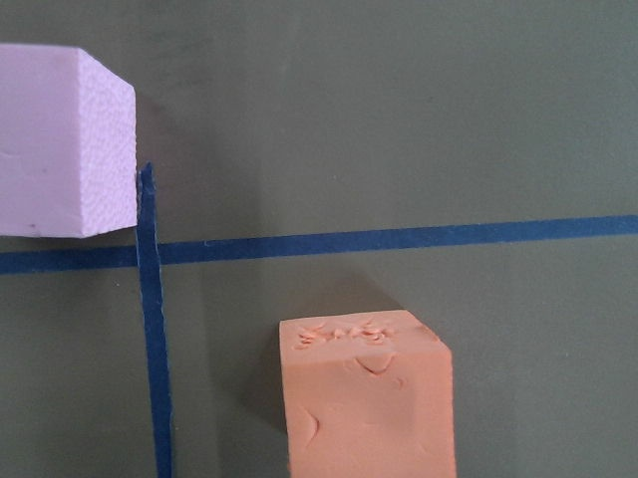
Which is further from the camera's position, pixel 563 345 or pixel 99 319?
pixel 563 345

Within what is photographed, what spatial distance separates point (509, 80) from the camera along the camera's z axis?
220mm

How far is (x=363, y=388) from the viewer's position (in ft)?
0.54

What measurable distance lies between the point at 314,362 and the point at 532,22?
18.7 cm

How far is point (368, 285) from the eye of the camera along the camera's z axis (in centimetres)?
22.4

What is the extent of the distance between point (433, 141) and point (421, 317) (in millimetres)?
85

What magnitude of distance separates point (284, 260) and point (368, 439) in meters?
0.09

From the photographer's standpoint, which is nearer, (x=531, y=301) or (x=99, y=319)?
(x=99, y=319)

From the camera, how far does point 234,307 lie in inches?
8.56

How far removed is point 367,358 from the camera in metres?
0.17

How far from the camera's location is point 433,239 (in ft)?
0.74

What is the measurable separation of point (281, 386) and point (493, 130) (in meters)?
0.16

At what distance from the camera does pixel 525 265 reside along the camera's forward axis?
23.2 cm

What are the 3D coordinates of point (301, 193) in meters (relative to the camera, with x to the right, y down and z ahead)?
(-0.008, -0.022, 0.215)

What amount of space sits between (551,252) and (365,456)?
0.14 meters

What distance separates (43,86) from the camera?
14.3 centimetres

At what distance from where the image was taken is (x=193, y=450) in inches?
8.75

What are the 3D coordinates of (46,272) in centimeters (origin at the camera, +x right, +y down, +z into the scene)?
(-12.1, 1.4, 20.6)

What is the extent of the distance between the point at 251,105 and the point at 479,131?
0.11m

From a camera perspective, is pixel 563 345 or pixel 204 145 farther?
pixel 563 345

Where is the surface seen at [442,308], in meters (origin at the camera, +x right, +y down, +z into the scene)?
(0.061, 0.033, 0.229)
